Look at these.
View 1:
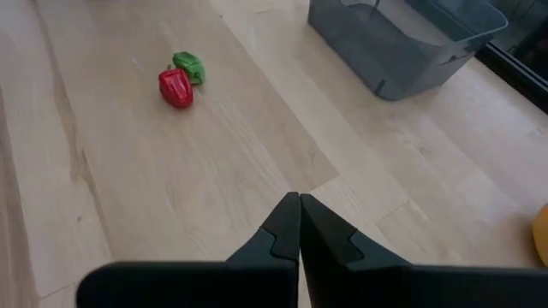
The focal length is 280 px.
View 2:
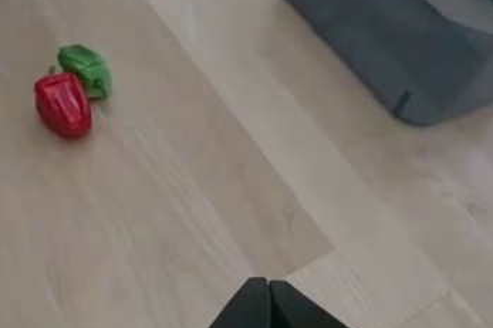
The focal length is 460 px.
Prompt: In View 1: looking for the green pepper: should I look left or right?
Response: Left.

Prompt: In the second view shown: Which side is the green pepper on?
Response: Left.

